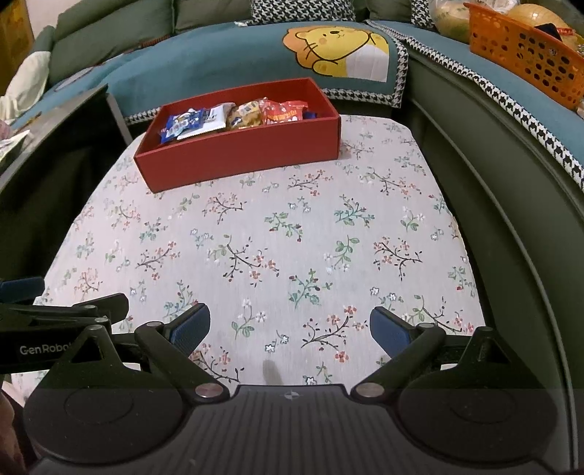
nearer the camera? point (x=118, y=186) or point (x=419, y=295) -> Going with point (x=419, y=295).
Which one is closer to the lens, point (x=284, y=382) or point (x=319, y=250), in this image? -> Point (x=284, y=382) sits closer.
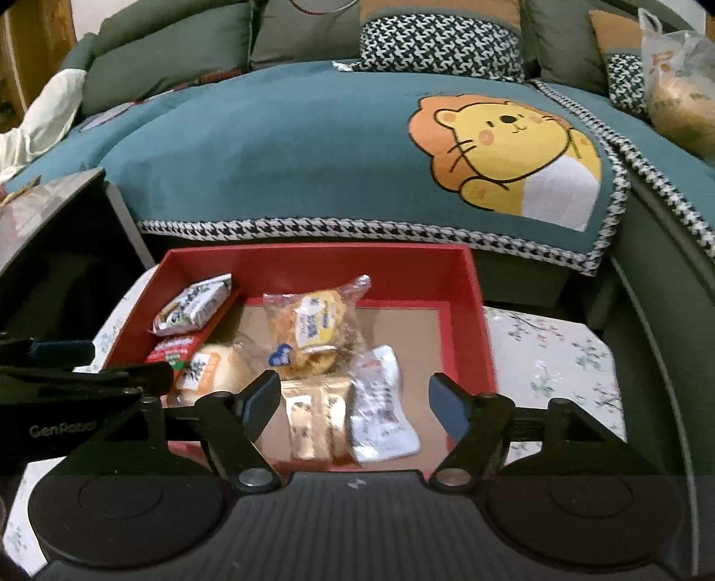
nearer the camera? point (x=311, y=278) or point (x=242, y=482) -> Going with point (x=242, y=482).
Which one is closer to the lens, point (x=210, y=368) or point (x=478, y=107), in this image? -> Point (x=210, y=368) sits closer.
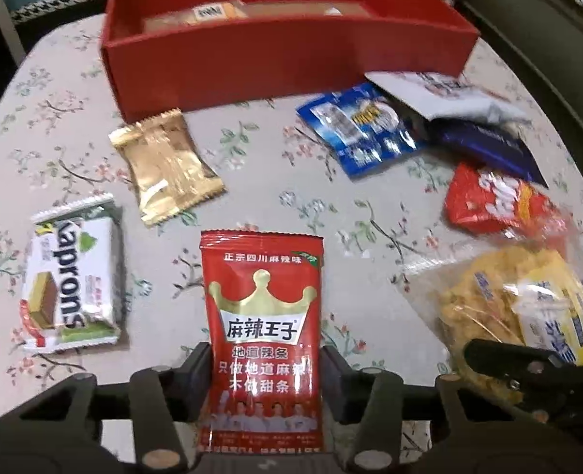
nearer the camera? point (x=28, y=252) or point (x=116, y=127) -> Going with point (x=28, y=252).
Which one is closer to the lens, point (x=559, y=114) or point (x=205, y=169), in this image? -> Point (x=205, y=169) sits closer.
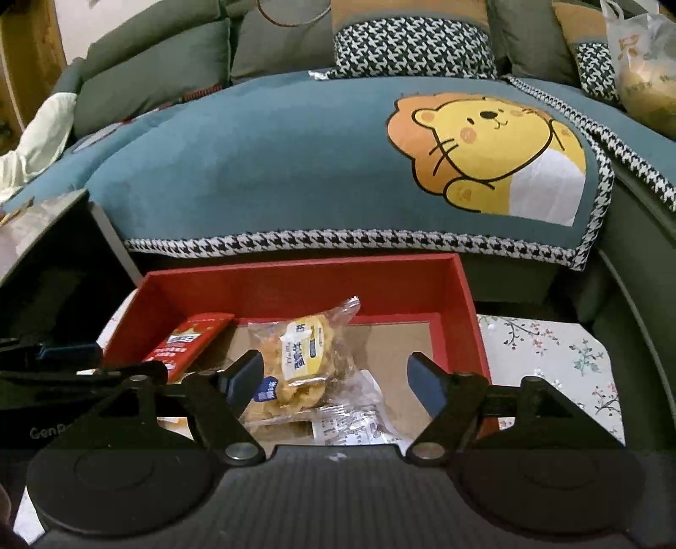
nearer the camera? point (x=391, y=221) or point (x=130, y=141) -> Going with point (x=391, y=221).
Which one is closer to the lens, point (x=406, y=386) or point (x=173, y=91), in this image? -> Point (x=406, y=386) sits closer.
